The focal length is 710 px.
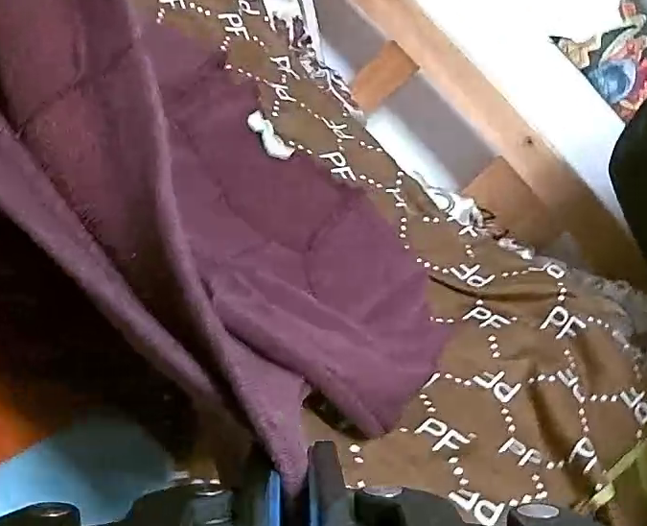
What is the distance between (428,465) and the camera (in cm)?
43.4

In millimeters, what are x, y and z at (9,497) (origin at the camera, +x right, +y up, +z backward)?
(-120, -89, -245)

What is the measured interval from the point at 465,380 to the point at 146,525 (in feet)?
1.581

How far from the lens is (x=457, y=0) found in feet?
2.807

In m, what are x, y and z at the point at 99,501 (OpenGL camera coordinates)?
(-0.092, -0.098, -0.274)

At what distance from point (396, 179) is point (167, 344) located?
22.11 inches

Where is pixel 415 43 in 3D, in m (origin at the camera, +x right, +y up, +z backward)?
(0.110, 0.260, -0.822)

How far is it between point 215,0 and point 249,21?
4.3 centimetres

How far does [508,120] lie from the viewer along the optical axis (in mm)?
808

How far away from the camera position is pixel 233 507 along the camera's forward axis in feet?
0.342

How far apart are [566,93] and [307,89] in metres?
0.342

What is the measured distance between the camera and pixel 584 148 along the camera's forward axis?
2.781 ft

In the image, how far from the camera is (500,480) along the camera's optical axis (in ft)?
1.447

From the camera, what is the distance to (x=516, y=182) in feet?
2.692

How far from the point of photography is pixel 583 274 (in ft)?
2.415

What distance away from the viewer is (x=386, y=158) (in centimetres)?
71.1
